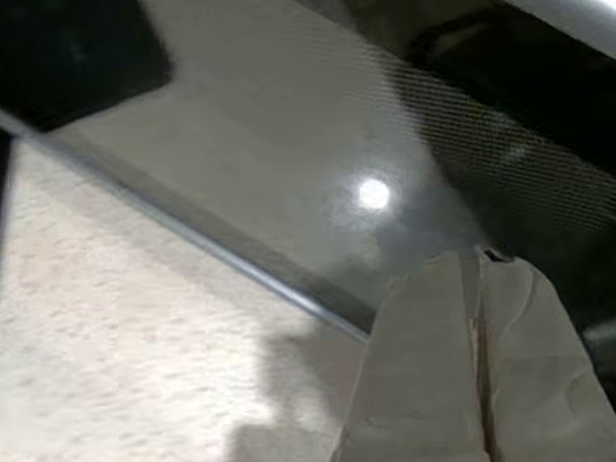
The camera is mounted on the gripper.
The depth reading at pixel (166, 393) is 40.2 centimetres.
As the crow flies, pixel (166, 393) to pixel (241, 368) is 3.6 centimetres.
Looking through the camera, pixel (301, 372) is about 40.3 centimetres away.
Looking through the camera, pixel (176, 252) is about 42.7 centimetres away.
